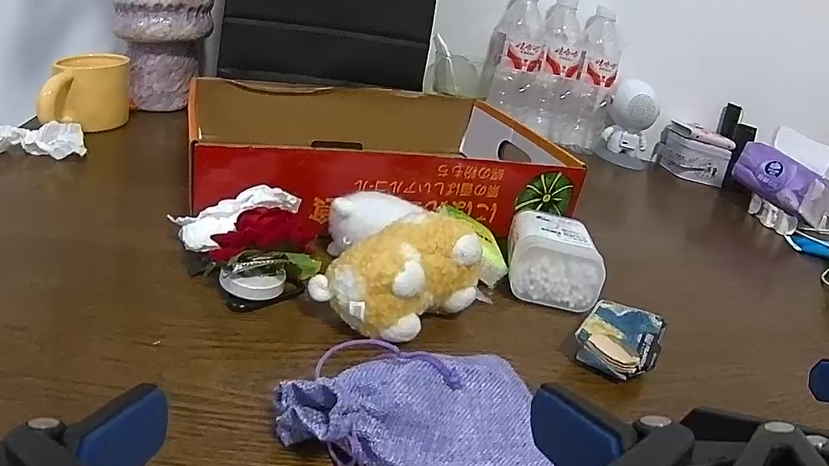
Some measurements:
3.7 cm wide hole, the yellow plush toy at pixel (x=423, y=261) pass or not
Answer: No.
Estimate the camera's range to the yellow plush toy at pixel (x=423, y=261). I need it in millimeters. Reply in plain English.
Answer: The estimated depth of the yellow plush toy at pixel (x=423, y=261) from the camera is 332 mm.
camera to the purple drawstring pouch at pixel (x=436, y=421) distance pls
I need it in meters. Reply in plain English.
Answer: From the viewpoint of this photo, the purple drawstring pouch at pixel (x=436, y=421) is 0.256 m away.
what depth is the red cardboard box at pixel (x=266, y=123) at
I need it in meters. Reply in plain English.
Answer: From the viewpoint of this photo, the red cardboard box at pixel (x=266, y=123) is 0.565 m away.
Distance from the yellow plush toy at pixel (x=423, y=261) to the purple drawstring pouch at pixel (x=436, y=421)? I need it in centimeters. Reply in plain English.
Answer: The direct distance between the purple drawstring pouch at pixel (x=436, y=421) and the yellow plush toy at pixel (x=423, y=261) works out to 10.5 cm.
